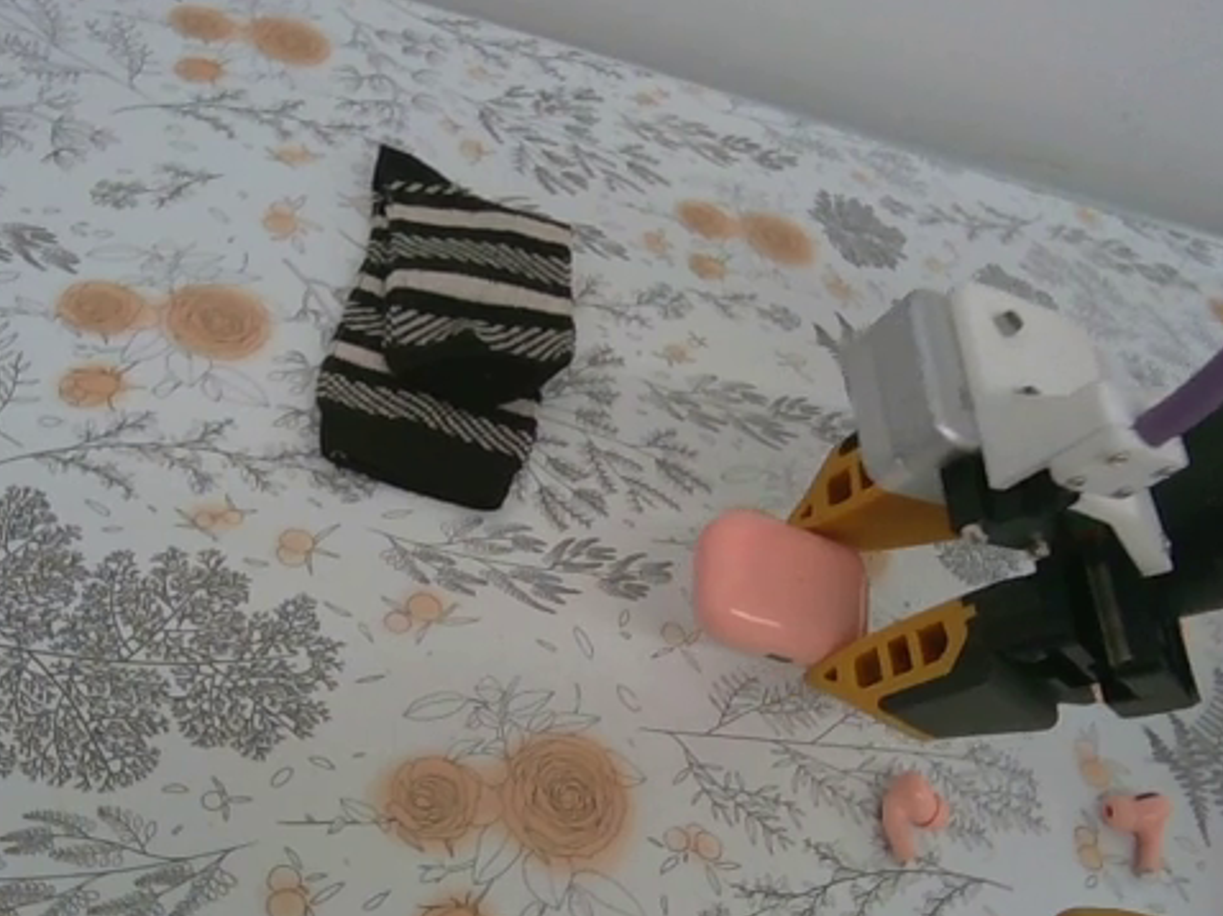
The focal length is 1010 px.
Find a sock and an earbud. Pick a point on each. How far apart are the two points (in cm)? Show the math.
Sock: at (479, 295), depth ≈ 41.0 cm
Earbud: at (912, 807), depth ≈ 33.7 cm
Difference across the image ≈ 24.3 cm
Depth difference = 41.0 - 33.7 = 7.3 cm
Distance = sqrt(difference across the image^2 + depth difference^2) = sqrt(24.3^2 + 7.3^2) = 25.4 cm
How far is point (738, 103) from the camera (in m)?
0.585
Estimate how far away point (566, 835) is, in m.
0.308
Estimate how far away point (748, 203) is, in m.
0.530
